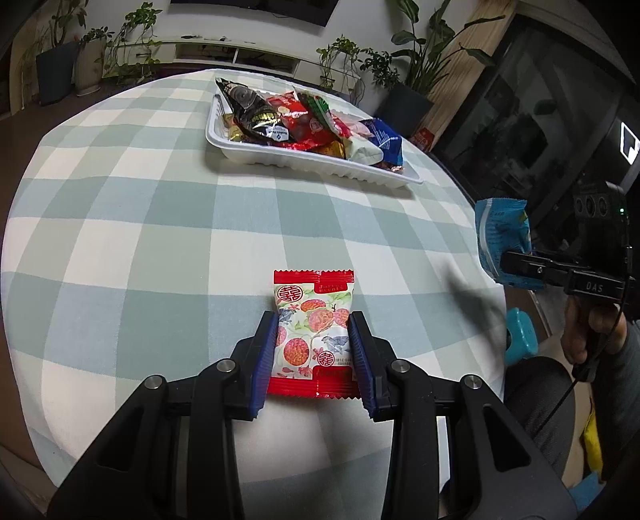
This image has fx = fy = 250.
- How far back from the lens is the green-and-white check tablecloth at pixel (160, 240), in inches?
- Around 5.7 in.
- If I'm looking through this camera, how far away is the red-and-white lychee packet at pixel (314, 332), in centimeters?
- The camera is 10.8 cm from the red-and-white lychee packet at pixel (314, 332).
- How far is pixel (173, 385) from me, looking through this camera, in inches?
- The depth is 2.6 in.
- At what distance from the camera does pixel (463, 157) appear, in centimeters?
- Close to 232.5 cm.
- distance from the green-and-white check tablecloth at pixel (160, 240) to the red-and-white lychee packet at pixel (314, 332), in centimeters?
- Roughly 11.8 cm.
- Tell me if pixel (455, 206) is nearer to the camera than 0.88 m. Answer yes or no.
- Yes
